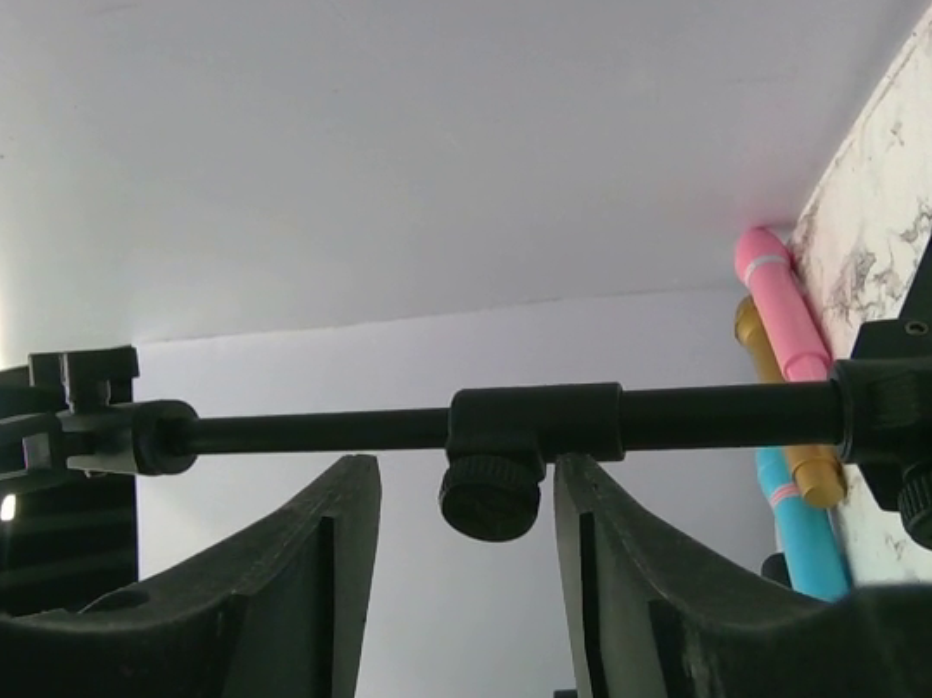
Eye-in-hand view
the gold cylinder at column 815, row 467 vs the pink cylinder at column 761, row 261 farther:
pink cylinder
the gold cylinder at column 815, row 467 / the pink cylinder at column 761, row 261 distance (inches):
7.8
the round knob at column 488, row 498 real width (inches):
0.8
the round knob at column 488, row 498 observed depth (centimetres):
14.5
